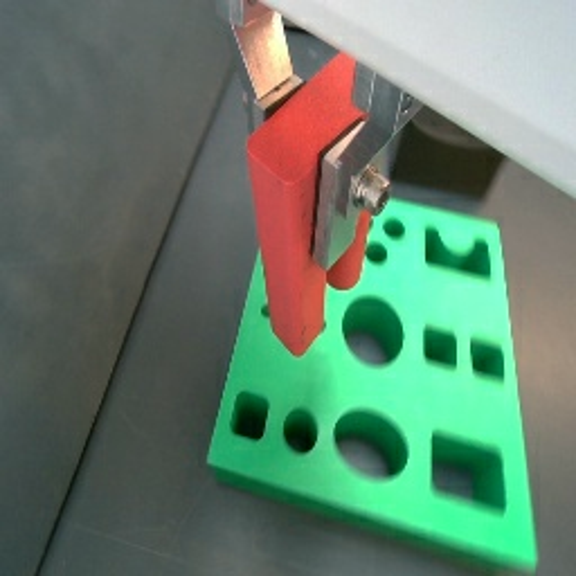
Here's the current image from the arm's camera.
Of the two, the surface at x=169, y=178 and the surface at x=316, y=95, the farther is the surface at x=169, y=178.
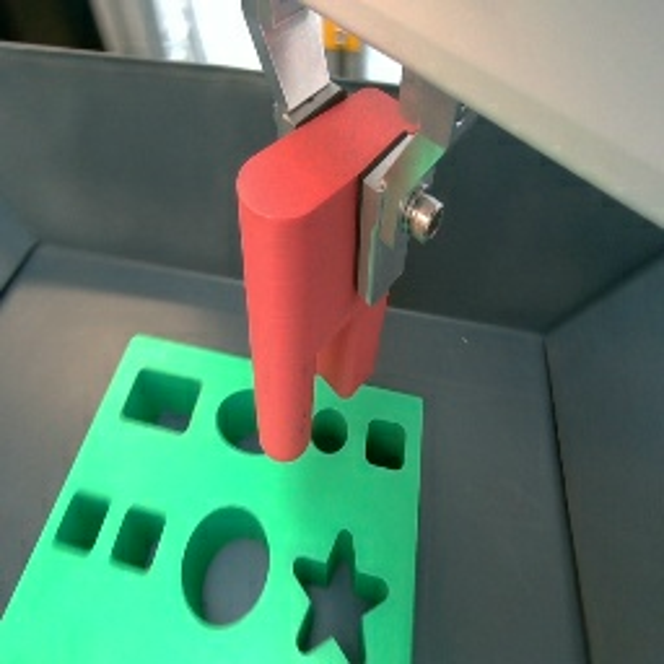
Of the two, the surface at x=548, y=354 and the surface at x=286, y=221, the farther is the surface at x=548, y=354.
